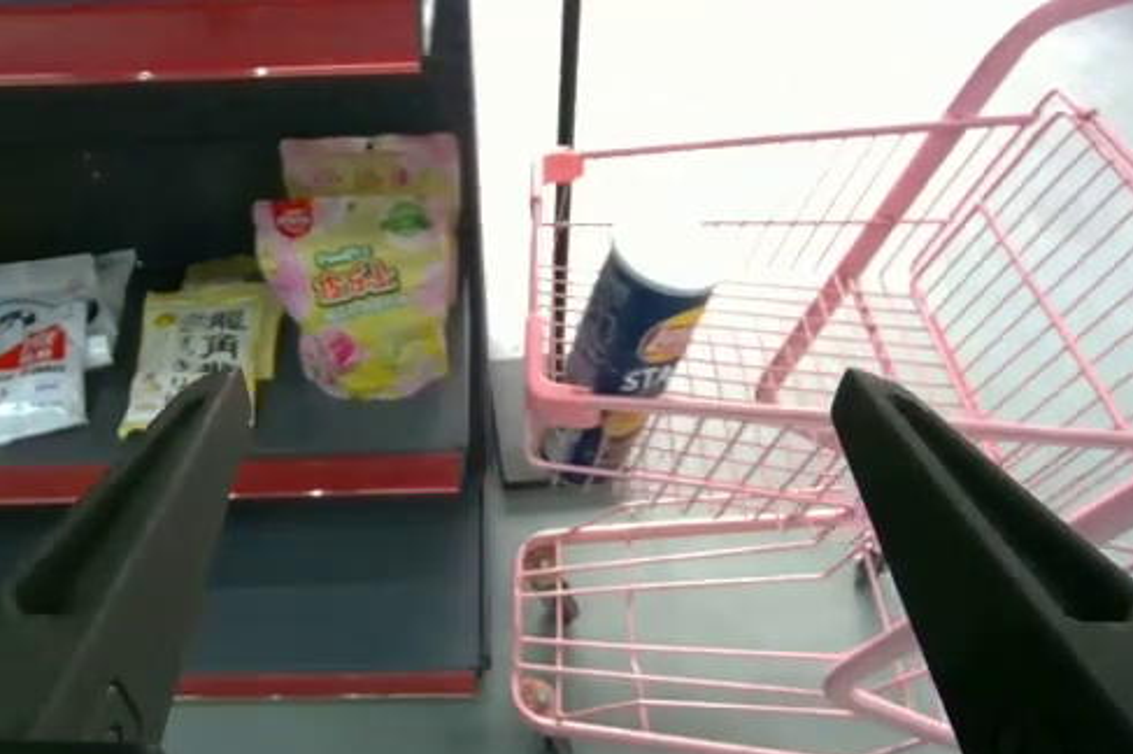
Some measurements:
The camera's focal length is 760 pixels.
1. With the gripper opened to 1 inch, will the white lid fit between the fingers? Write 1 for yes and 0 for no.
0
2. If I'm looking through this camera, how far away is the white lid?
16.7 inches.
